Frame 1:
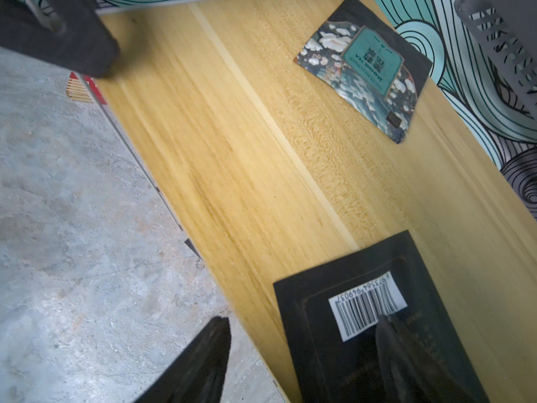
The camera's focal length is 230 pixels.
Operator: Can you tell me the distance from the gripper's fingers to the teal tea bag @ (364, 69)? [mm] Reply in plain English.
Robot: Looks like 145 mm.
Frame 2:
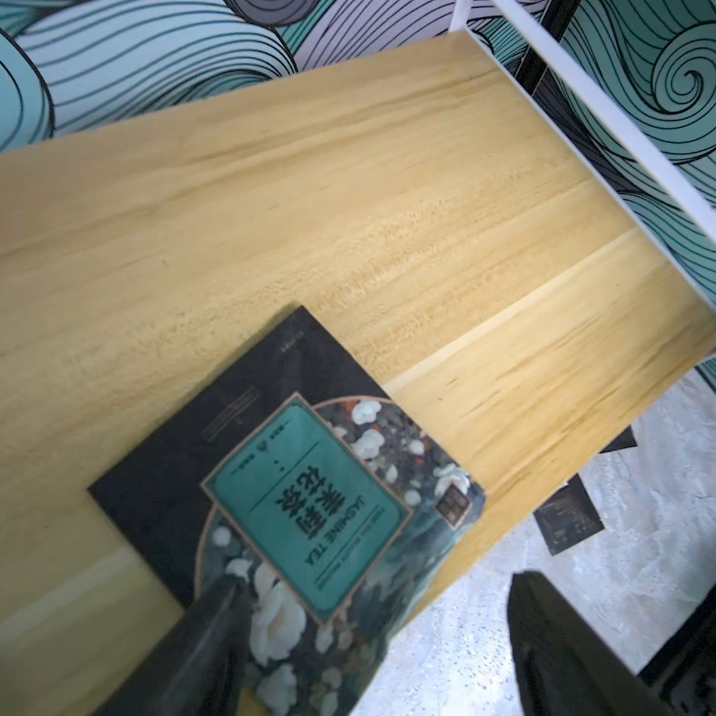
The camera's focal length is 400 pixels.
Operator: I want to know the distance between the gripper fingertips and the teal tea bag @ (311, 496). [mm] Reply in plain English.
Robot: Around 34 mm, I'd say.
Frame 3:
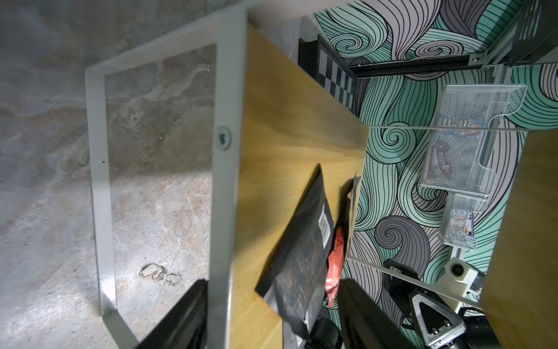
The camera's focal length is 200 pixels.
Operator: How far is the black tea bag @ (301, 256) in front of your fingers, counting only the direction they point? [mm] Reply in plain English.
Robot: Roughly 23 mm ahead of the tips.
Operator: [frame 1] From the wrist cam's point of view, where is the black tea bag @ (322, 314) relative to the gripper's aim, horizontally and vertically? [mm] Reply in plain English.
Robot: Roughly 9 mm right and 7 mm up.
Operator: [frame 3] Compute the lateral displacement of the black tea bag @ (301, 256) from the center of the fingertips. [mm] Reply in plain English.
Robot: Around 15 mm right.
